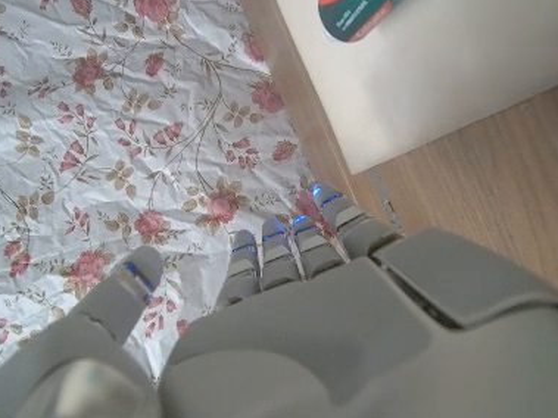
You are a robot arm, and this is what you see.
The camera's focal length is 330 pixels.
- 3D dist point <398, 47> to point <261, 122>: 41 cm
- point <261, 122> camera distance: 59 cm
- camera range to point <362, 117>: 29 cm
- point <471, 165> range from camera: 20 cm
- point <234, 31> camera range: 60 cm
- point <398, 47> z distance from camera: 21 cm
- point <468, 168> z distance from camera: 20 cm
